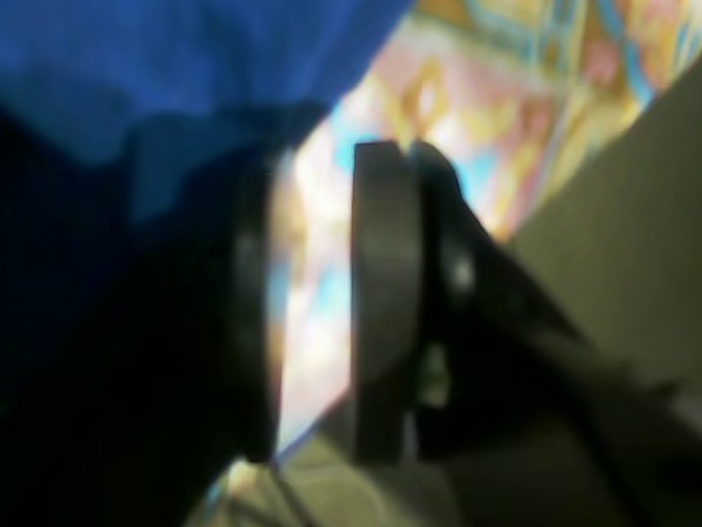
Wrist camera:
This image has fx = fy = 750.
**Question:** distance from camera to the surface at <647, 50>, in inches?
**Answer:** 8.1 in.

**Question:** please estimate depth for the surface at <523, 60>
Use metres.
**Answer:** 0.185 m.

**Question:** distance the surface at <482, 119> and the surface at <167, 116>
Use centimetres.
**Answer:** 8.4 cm.

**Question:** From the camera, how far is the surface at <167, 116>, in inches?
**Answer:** 5.1 in.

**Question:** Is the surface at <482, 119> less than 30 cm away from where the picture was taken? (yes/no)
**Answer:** Yes.

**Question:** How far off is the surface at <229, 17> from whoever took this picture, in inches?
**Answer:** 5.0 in.

